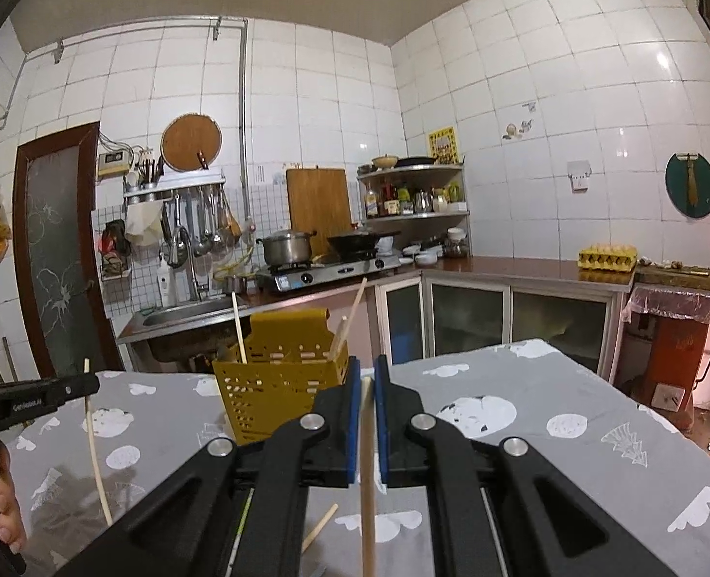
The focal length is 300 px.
Operator: Estimate the distance from the camera to the loose chopstick @ (319, 528). In millimeters, please. Digits only.
Robot: 211
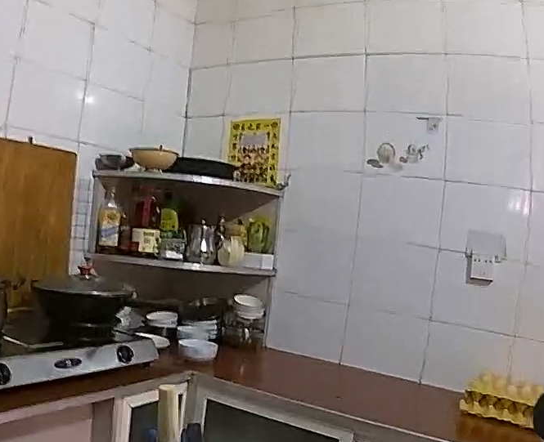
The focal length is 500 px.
Operator: Estimate the distance from the camera to the surface at (120, 337). In millimeters, please. Digits only.
Robot: 1449
